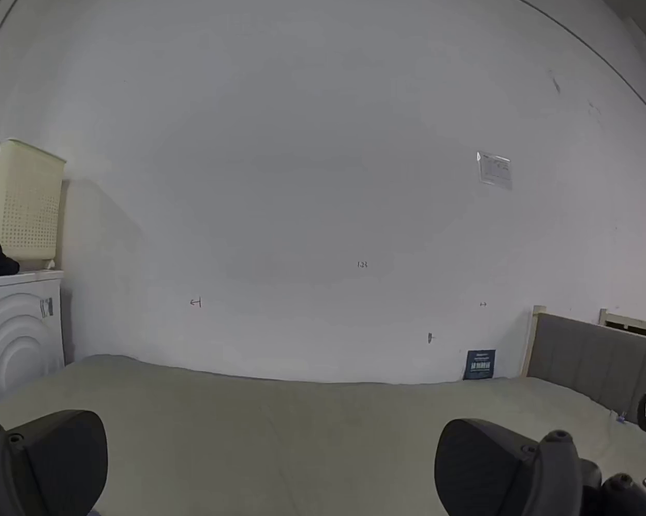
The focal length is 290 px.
how far is it point x=492, y=368 to point x=289, y=89
A. 935 millimeters
B. 2651 millimeters
C. 1575 millimeters
Answer: C
Give me the range from the camera to point x=387, y=262.
A. 2435 millimeters
B. 1167 millimeters
Answer: B
How far is point x=237, y=382 from point x=387, y=262?
A. 1422 millimeters
B. 2734 millimeters
C. 5260 millimeters
D. 739 millimeters
Answer: D
